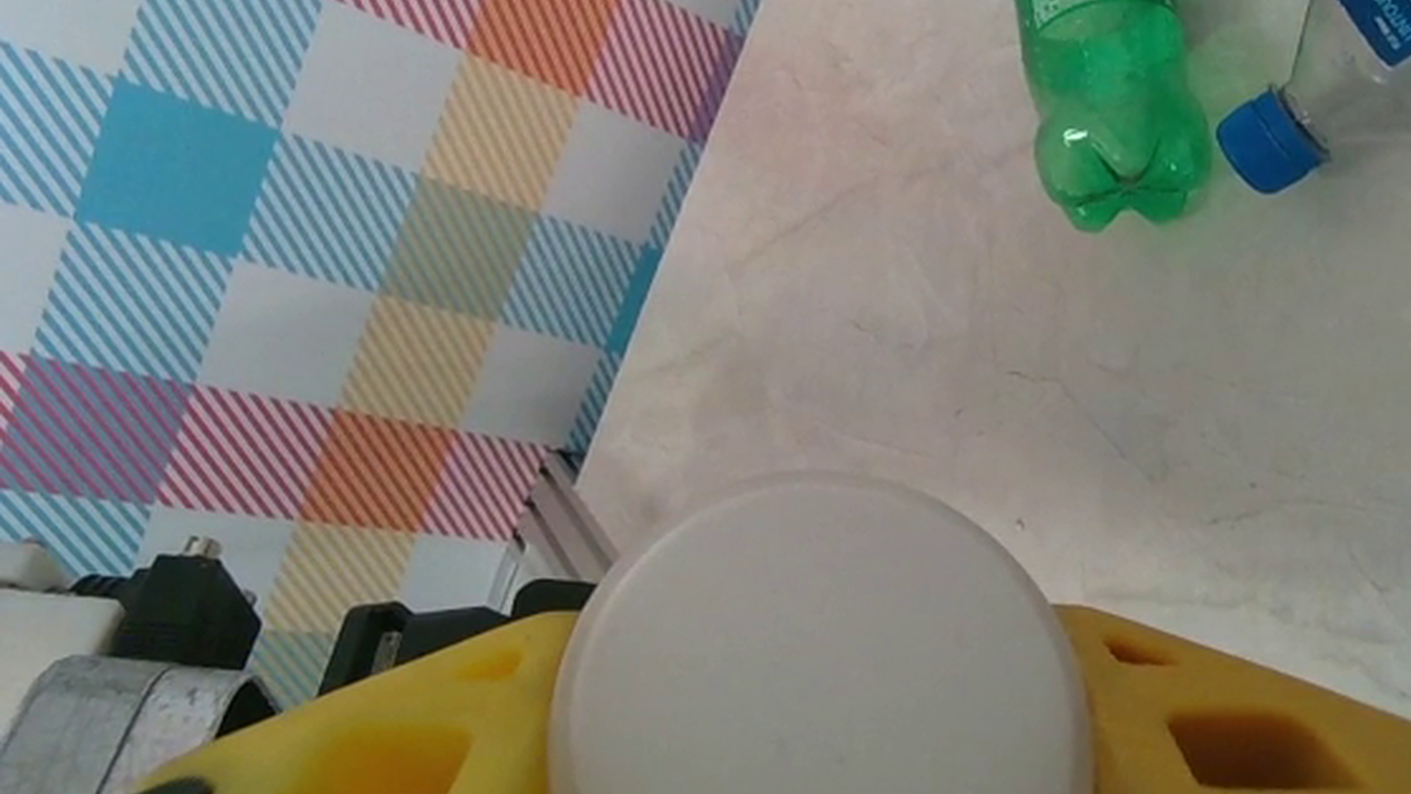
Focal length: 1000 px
> Before I do anything, I need to know how wide the blue cap seen at 1268,145 is. (in centimeters)
Around 2.3 cm, I'd say.
> What's the camera's distance to the white cap seen at 823,694? (in centimeters)
7.0 cm from the camera.
> What's the z-distance of the blue cap seen at 1268,145 from the camera? (in centimeters)
Its depth is about 31.1 cm.
